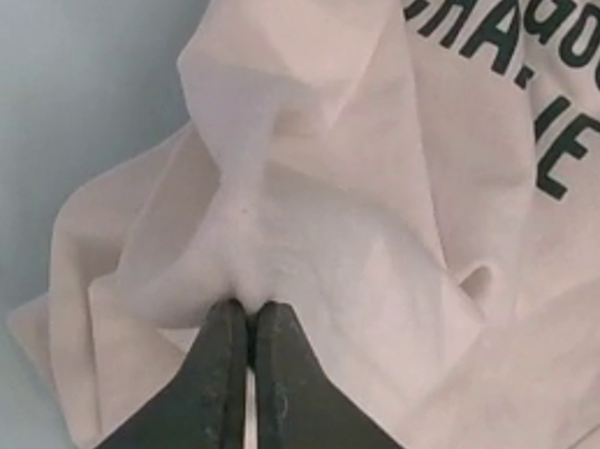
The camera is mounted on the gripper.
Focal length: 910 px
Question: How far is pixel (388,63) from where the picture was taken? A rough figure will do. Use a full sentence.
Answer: From where the picture was taken, pixel (388,63) is about 249mm away.

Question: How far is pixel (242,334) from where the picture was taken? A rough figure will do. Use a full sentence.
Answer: From where the picture was taken, pixel (242,334) is about 131mm away.

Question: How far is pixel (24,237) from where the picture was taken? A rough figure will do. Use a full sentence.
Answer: From where the picture was taken, pixel (24,237) is about 291mm away.

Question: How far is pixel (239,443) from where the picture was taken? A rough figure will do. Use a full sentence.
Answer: From where the picture was taken, pixel (239,443) is about 94mm away.

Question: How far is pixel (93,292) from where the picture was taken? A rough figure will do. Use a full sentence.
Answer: From where the picture was taken, pixel (93,292) is about 253mm away.

